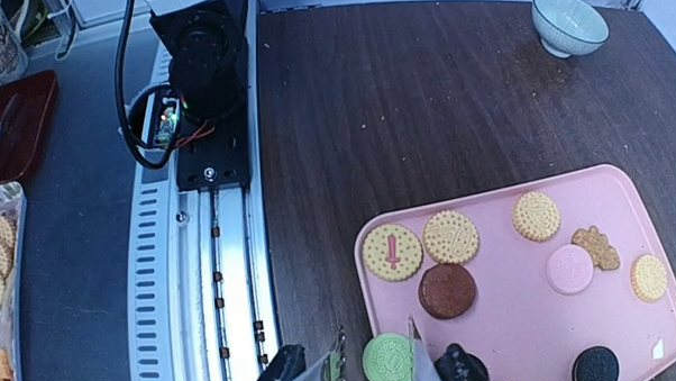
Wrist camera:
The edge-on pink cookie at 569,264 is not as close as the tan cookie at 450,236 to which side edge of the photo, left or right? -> Left
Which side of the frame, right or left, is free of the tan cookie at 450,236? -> Left
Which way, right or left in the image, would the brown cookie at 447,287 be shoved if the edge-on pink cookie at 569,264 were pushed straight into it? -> Left
